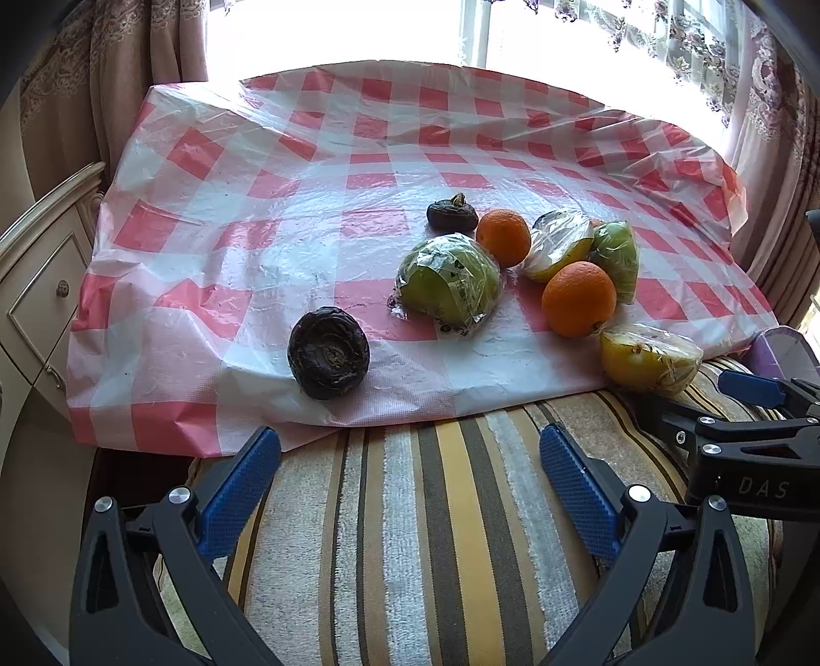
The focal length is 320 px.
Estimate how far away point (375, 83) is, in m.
0.45
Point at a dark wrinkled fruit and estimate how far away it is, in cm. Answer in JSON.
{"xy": [328, 350], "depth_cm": 13.2}
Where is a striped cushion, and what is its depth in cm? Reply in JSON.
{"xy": [431, 542], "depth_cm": 8.7}
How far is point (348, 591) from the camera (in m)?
0.07
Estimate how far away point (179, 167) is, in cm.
22.7
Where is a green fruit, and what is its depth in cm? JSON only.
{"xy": [448, 278], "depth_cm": 15.5}
